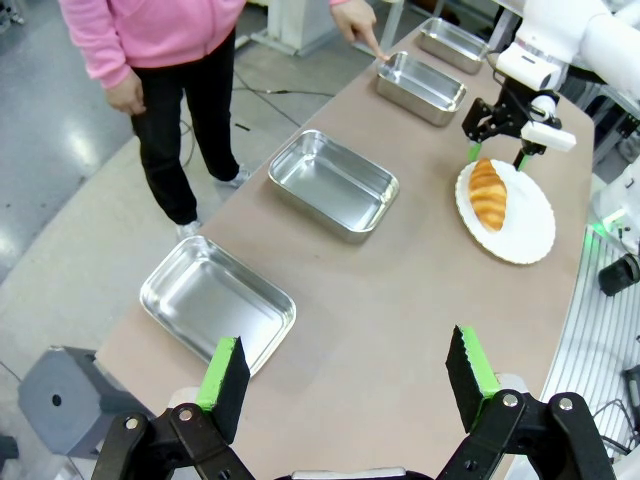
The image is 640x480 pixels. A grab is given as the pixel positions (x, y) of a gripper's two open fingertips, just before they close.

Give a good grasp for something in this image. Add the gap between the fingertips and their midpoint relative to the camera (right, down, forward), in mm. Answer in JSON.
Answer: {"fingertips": [[335, 252], [341, 216]], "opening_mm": 61, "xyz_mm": [28, -17, 532]}

